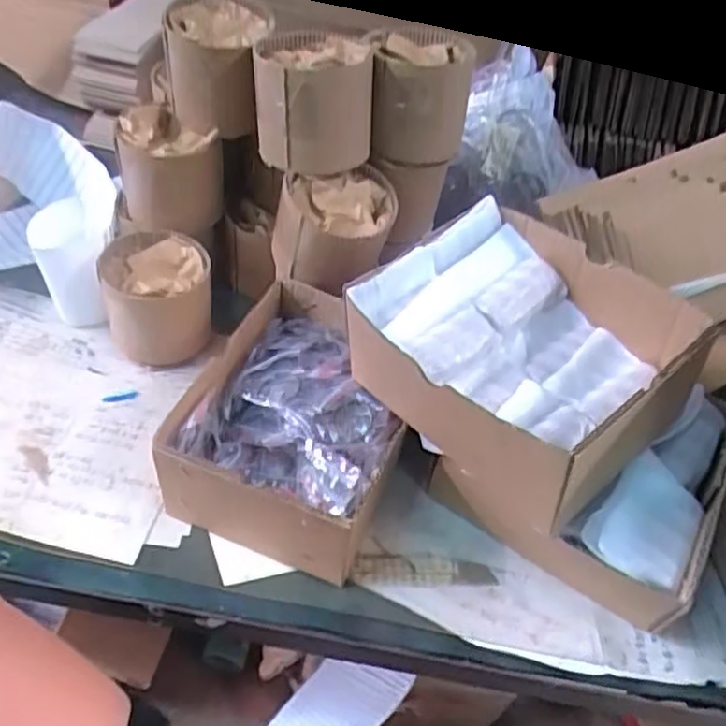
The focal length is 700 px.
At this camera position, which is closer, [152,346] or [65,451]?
[65,451]

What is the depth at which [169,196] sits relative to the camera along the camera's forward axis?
0.665 meters

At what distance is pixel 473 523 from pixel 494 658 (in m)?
0.103

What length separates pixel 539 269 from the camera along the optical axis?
51.2 cm

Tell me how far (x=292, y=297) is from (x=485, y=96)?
0.280 meters

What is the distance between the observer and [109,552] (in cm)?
51.7

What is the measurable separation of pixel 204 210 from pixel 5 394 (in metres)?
0.251

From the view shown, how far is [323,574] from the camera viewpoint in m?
0.512

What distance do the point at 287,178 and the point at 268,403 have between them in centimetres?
18.0

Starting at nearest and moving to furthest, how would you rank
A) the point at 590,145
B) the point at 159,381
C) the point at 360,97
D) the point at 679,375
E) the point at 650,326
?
the point at 679,375, the point at 650,326, the point at 360,97, the point at 159,381, the point at 590,145

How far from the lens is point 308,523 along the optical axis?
1.525 feet

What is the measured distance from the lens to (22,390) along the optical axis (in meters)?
0.599

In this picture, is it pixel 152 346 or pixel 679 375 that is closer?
pixel 679 375

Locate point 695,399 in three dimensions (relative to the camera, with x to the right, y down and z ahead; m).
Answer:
(0.234, 0.025, 0.495)

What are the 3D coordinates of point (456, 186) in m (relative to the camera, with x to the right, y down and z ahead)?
(0.096, -0.181, 0.721)

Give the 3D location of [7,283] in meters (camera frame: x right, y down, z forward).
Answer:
(-0.347, -0.077, 0.685)

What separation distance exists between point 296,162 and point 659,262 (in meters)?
0.312

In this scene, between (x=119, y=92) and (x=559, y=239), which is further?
(x=119, y=92)

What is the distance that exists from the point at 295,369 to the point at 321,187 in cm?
15.1

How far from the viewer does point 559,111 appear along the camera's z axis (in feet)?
2.575

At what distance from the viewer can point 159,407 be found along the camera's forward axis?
23.58 inches

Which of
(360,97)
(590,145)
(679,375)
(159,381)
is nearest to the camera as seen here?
(679,375)

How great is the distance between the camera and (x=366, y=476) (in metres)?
0.499
